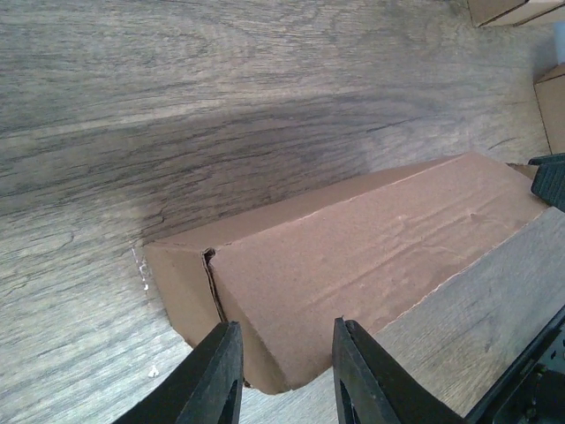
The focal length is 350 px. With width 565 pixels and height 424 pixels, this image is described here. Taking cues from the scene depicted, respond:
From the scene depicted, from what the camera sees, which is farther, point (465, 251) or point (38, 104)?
point (38, 104)

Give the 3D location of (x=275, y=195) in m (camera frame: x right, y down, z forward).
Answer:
(-0.007, -0.013, 0.235)

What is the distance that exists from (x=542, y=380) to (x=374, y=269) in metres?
0.412

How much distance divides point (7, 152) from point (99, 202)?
0.144 feet

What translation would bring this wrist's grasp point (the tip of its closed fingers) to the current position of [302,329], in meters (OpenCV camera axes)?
(0.004, -0.001, 0.007)

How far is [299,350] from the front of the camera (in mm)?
98

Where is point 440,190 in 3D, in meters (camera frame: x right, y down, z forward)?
(0.075, -0.012, 0.166)

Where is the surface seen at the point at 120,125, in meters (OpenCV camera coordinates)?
(-0.089, -0.048, 0.184)

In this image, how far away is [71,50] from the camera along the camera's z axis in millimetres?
173

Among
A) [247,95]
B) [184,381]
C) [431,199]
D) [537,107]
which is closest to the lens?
[184,381]

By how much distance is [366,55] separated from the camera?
0.287 meters

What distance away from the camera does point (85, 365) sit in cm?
17.2

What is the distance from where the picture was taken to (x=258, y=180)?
228 mm

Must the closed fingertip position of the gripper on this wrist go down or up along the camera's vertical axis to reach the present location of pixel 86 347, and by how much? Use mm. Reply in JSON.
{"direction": "down", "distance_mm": 32}

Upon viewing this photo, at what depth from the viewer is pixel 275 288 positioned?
11.1 centimetres

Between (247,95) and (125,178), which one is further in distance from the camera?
(247,95)

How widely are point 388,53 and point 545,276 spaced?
0.373 m

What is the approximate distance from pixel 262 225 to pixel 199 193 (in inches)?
3.18

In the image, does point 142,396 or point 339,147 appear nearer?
point 142,396

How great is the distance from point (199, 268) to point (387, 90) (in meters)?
0.250

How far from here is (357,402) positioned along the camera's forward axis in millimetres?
69

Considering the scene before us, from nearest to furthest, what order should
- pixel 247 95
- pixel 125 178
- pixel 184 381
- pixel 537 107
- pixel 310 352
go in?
pixel 184 381, pixel 310 352, pixel 125 178, pixel 247 95, pixel 537 107

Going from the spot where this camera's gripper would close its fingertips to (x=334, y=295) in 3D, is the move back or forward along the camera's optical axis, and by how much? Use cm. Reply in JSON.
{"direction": "forward", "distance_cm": 1.8}

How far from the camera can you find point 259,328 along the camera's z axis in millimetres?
100

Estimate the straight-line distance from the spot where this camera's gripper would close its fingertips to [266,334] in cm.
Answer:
0.7

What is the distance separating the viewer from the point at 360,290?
11.7 cm

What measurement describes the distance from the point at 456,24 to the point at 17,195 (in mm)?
414
